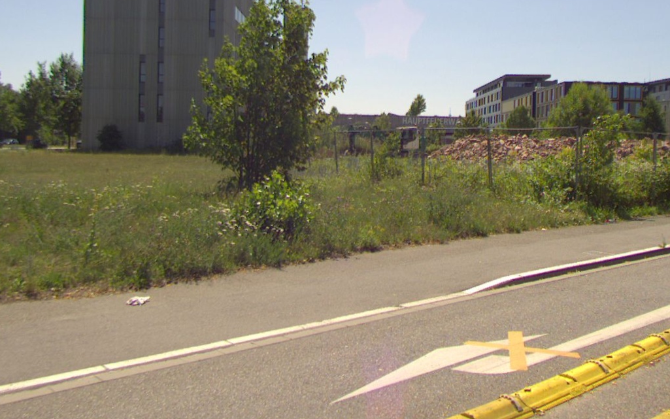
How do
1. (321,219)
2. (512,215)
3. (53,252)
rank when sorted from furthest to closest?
(512,215) > (321,219) > (53,252)

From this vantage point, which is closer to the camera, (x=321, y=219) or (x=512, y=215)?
(x=321, y=219)

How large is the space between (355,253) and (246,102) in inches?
350

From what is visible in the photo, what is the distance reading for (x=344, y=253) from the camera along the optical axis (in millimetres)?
8912

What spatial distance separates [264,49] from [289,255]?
8.93m

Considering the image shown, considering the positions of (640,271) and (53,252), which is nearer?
(53,252)

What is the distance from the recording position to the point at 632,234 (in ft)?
37.7

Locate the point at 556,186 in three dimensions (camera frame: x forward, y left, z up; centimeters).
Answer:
(1419, -486, 49)

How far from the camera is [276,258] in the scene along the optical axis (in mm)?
8159

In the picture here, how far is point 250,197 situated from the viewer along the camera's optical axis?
9.57m

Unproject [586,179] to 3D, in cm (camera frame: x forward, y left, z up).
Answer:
(1436, -557, 65)

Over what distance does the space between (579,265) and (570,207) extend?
5169 millimetres

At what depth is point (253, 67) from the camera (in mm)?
15644

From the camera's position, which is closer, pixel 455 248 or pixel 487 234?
pixel 455 248

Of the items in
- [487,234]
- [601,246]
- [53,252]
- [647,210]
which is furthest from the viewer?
[647,210]

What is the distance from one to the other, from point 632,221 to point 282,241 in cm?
861

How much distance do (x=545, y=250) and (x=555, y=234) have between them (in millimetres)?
1915

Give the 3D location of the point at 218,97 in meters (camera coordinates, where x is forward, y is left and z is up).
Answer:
(16.76, 3.04, 2.82)

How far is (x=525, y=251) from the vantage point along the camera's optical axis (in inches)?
375

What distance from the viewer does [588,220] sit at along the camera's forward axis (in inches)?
519

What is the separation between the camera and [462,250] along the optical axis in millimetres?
9522

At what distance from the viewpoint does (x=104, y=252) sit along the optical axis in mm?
7512

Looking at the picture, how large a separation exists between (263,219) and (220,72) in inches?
337
